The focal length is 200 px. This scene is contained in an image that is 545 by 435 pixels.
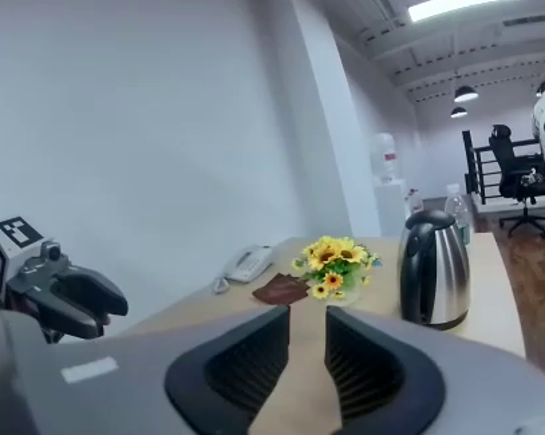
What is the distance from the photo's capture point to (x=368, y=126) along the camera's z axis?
7.939 feet

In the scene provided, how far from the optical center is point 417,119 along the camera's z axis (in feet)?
13.92

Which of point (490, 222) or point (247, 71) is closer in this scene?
point (247, 71)

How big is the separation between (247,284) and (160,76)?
98.8 cm

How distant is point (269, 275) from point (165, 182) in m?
0.57

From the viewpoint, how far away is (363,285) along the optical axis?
1.706ft

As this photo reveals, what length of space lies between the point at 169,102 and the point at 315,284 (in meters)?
0.97

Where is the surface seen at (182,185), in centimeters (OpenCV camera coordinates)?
(-39.1, -13.6, 85.8)

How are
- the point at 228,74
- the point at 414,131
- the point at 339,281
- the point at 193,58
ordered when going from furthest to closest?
the point at 414,131 > the point at 228,74 > the point at 193,58 > the point at 339,281

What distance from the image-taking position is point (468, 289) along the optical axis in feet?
0.84

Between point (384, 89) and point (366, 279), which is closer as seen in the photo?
point (366, 279)

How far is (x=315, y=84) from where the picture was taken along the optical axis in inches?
43.90

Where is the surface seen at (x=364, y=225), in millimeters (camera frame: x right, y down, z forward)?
(674, 63, 1375)

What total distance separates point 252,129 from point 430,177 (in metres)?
5.32

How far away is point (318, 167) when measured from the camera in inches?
50.21

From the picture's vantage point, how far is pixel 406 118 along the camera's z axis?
387.1 cm

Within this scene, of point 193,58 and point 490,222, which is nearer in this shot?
point 193,58

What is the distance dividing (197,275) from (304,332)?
594mm

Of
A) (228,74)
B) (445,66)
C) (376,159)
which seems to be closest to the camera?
(228,74)

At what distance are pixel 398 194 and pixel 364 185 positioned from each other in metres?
0.46

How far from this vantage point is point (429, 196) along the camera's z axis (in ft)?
14.35

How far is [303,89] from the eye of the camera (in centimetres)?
117.4

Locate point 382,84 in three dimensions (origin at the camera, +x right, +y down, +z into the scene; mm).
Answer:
(1972, -2512, 2978)
